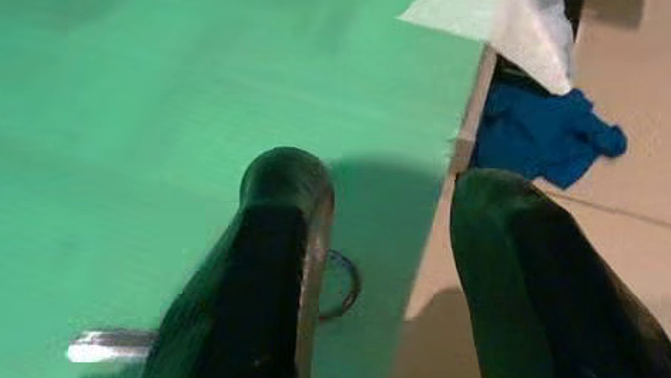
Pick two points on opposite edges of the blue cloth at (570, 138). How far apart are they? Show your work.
Actual size ≈ 22.4 cm
Edges: (484, 116), (621, 152)
Size in the image = √((621 - 484)² + (152 - 116)²) = 142 px
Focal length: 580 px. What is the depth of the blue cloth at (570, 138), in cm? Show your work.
Distance = focal length × actual size / size in the image = 580 × 22.4 / 142 = 91.5 cm
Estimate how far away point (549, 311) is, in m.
0.06
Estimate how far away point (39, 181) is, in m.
0.20
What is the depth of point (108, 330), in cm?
16.9
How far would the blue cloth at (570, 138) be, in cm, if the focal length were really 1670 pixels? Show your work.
Distance = focal length × actual size / size in the image = 1670 × 22.4 / 142 = 263.4 cm
